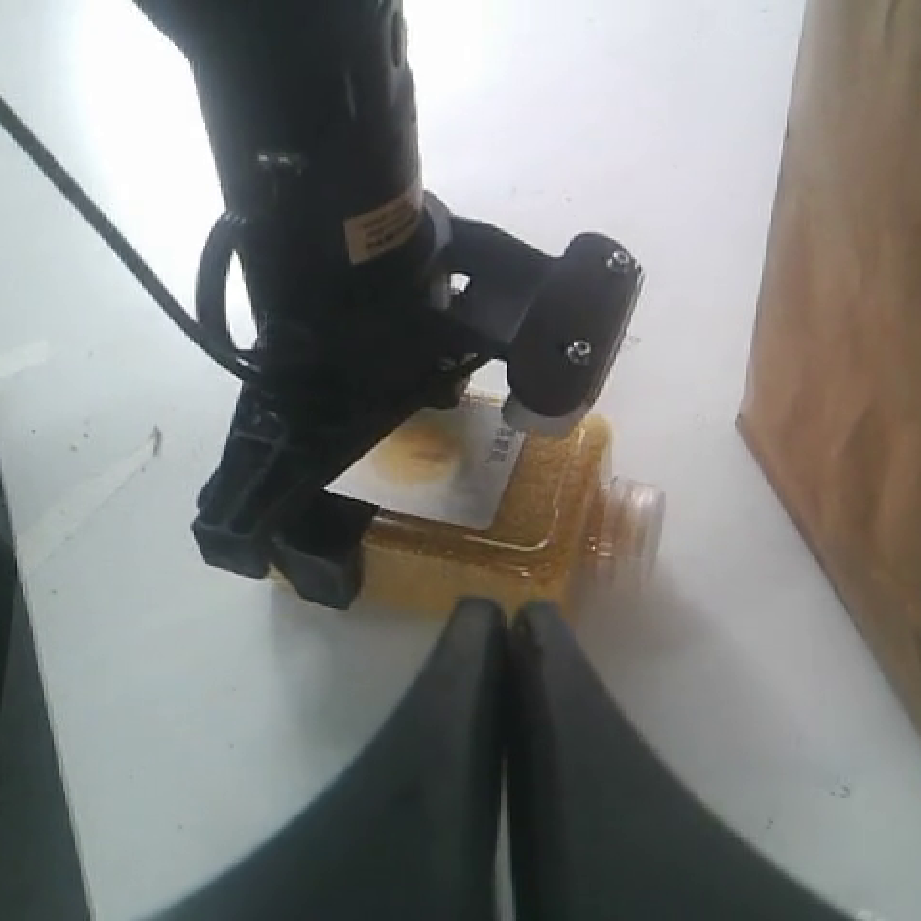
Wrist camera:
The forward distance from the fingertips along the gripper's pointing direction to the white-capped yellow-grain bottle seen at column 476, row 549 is 17 centimeters.
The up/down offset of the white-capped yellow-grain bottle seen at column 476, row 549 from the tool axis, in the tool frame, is 8 centimeters down.
